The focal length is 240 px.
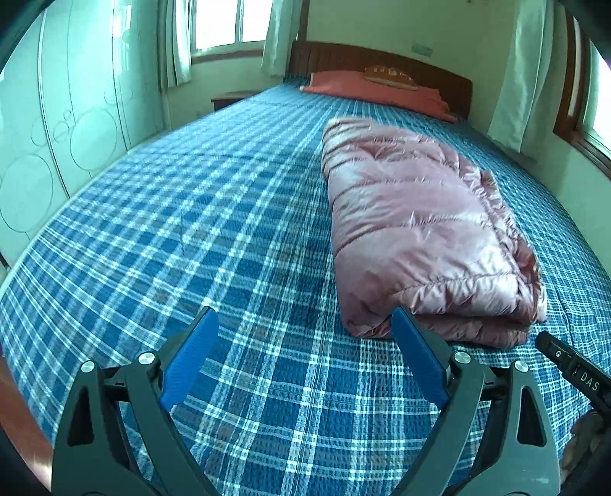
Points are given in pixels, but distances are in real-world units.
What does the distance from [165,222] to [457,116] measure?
200.6cm

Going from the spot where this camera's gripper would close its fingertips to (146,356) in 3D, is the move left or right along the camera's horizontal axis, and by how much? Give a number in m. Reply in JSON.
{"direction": "left", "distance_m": 0.057}

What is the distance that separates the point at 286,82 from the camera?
1.483m

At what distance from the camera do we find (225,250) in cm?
25.6

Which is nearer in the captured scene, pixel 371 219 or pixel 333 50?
pixel 371 219

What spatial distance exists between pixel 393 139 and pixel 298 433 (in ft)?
1.221

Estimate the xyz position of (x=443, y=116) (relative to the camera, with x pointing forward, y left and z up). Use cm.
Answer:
(117.2, -89.9, 86.2)

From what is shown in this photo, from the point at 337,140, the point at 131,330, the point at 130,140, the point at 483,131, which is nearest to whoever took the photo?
the point at 131,330

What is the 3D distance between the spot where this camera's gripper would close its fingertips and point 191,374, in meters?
0.074

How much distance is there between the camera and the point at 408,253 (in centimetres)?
16.4

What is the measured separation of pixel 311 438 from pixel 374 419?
0.050m

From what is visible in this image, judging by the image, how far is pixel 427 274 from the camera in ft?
0.499

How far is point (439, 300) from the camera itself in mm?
146

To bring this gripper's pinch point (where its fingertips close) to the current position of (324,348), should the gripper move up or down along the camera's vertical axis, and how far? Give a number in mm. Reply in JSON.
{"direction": "down", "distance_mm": 51}

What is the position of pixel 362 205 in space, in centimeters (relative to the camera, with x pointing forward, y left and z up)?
(21.3, -5.3, 4.0)

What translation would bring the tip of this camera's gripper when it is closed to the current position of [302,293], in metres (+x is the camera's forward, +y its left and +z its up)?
(0.098, 0.004, -0.010)

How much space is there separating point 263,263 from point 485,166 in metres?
0.824

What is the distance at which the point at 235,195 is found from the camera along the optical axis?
33.3 centimetres

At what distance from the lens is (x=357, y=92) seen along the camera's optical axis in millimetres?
1209

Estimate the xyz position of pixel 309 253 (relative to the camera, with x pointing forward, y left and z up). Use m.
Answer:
(0.266, -0.003, -0.006)

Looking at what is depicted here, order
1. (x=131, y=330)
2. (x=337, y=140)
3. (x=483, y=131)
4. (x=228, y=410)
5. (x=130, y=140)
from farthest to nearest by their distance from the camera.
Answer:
(x=130, y=140) > (x=483, y=131) > (x=337, y=140) > (x=131, y=330) > (x=228, y=410)

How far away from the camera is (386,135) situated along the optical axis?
0.317 metres

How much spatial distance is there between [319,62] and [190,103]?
1.345 meters

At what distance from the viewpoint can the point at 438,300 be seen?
0.480 ft

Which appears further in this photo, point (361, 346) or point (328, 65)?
point (328, 65)

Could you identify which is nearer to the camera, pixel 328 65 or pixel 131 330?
pixel 131 330

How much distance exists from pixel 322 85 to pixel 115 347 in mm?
1681
